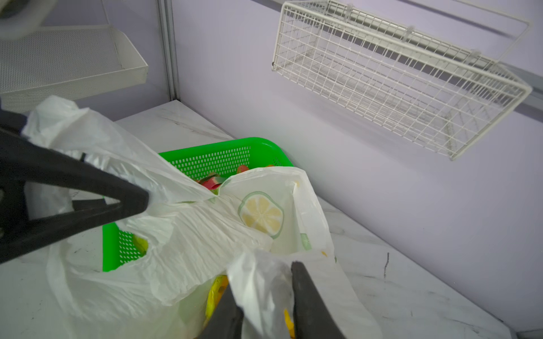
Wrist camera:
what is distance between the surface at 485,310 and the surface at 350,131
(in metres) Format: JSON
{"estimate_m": 0.527}

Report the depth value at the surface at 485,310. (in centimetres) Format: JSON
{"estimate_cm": 46.2}

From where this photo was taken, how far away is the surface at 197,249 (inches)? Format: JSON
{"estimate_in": 6.2}

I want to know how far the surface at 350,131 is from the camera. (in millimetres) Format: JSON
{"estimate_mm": 443}

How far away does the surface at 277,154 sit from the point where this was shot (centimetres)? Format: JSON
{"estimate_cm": 49.6}

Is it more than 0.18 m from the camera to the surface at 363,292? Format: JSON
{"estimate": true}

